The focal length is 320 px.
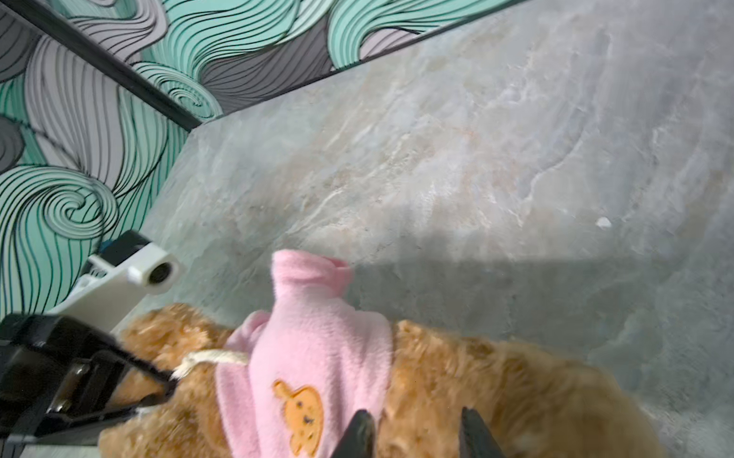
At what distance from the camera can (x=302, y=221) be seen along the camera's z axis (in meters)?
0.40

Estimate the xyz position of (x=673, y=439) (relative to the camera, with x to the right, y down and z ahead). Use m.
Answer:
(0.152, 0.099, 0.134)

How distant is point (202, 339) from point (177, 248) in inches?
15.56

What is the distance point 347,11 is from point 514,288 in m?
0.43

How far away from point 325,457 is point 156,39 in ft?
2.42

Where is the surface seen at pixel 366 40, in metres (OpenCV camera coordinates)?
(0.004, -0.262, 0.494)

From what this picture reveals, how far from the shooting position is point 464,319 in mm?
226

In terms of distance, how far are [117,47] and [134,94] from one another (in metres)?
0.09

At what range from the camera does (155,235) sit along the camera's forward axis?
65.5 cm

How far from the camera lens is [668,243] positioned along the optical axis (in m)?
0.17

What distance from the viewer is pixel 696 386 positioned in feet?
0.45

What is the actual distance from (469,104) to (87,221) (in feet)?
2.46

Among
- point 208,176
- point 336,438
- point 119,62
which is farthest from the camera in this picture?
point 119,62

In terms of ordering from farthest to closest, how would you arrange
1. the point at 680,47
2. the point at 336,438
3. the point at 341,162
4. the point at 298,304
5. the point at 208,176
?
the point at 208,176, the point at 341,162, the point at 680,47, the point at 298,304, the point at 336,438

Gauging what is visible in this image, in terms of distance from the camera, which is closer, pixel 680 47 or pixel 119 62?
pixel 680 47

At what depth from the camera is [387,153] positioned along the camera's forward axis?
1.178 ft

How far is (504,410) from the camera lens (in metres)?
0.12

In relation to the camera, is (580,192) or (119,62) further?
(119,62)

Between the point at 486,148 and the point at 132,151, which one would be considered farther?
the point at 132,151

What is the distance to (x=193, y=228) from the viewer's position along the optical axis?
22.49 inches

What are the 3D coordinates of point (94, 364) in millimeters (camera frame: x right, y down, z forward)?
(-180, 87, 242)

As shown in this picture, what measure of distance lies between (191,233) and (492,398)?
1.831 ft

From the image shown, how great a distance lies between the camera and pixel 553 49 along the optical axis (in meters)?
0.28
